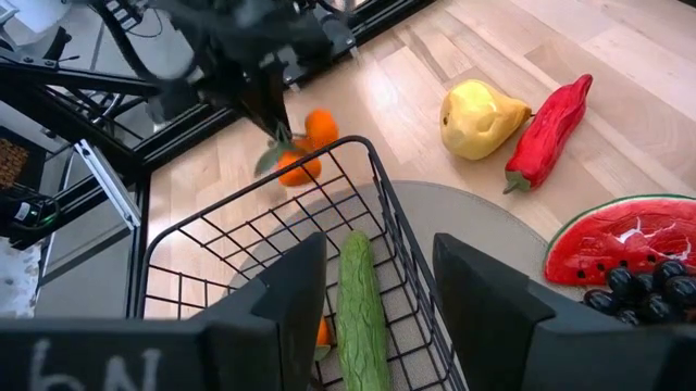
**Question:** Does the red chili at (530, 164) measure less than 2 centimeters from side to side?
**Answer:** no

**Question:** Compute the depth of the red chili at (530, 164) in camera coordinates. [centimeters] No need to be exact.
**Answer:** 32 centimeters or so.

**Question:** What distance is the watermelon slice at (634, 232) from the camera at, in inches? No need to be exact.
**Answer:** Maybe 10 inches.

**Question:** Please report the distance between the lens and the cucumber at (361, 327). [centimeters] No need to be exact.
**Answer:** Close to 30 centimeters.

